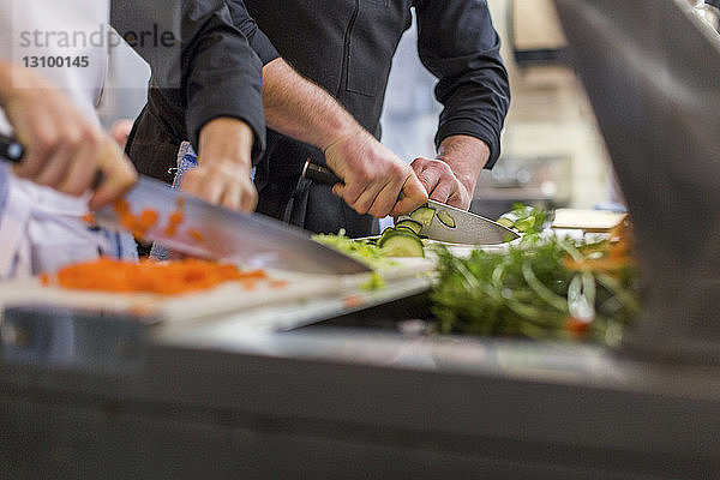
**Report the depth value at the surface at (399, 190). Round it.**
roughly 1.6 m

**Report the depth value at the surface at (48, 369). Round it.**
roughly 1.0 m

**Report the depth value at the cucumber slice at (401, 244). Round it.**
roughly 1.5 m

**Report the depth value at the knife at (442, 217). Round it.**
roughly 1.7 m

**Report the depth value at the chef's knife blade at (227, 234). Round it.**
roughly 1.2 m

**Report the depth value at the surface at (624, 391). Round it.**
roughly 0.8 m

